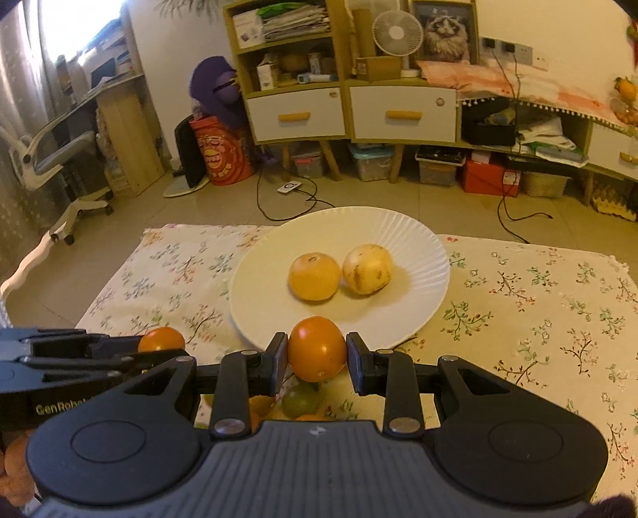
If the flowered cloth located at (550, 319) were slid sideways to the farther side edge of the photo, which edge would it reach, right or left? left
The flowered cloth located at (550, 319) would fall on which page of a book spread, left or right, if the image is printed mirrored? left
